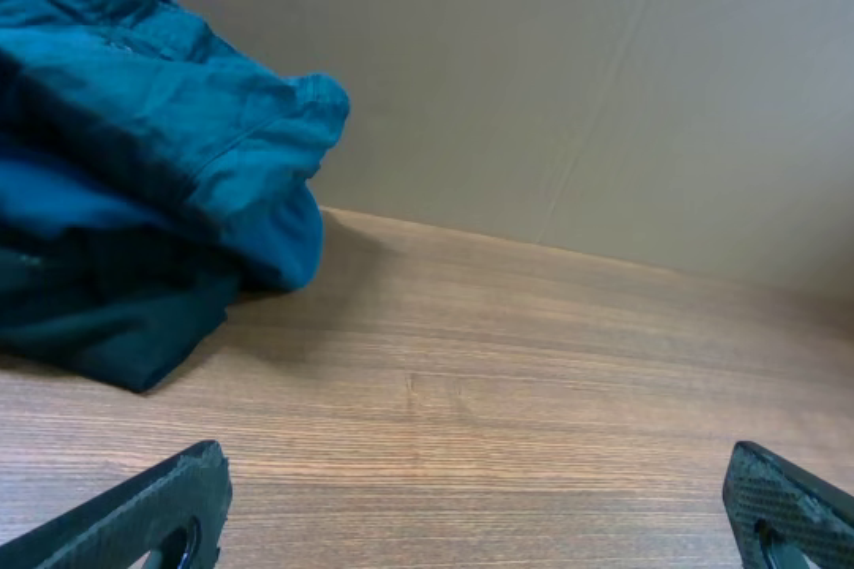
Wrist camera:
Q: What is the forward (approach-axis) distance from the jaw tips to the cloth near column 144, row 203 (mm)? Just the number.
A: 213
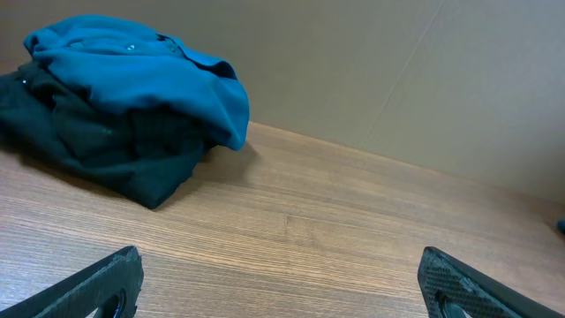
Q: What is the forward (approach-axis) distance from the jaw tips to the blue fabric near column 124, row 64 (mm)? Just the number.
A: 263
